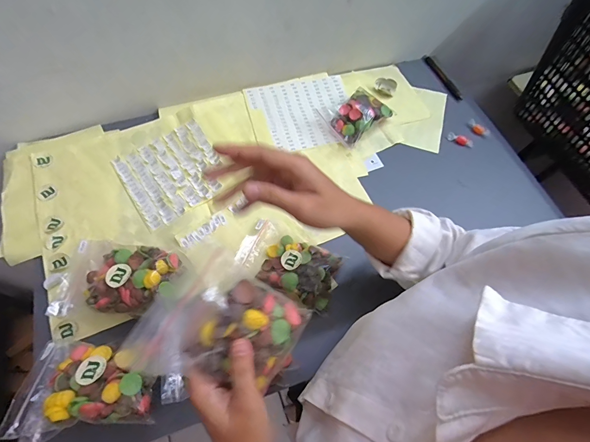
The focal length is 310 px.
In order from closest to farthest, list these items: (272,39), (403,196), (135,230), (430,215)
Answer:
(430,215), (135,230), (272,39), (403,196)

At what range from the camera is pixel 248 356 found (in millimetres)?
239

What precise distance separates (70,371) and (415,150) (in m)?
0.591

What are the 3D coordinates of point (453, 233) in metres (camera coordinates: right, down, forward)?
(0.176, 0.014, 0.348)

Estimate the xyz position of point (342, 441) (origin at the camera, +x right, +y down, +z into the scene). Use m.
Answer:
(0.037, 0.173, 0.245)

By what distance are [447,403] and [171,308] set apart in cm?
31.1

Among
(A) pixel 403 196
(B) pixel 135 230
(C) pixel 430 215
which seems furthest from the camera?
(A) pixel 403 196

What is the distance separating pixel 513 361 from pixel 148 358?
13.53 inches

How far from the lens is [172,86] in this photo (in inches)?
21.28

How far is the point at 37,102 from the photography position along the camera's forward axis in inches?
19.32

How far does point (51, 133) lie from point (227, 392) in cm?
54.9

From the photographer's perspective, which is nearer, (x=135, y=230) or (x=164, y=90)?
(x=135, y=230)

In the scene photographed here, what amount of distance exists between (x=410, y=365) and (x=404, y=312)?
0.046m

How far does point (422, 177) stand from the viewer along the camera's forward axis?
1.919ft

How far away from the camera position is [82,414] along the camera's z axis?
30.7cm

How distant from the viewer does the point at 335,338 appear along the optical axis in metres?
0.394

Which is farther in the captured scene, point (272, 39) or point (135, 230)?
point (272, 39)

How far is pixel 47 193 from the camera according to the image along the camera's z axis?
0.489m

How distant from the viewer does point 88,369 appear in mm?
330

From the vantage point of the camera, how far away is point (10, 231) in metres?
0.461

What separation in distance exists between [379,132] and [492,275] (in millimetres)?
396

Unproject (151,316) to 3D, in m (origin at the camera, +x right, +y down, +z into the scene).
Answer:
(-0.169, 0.114, 0.370)
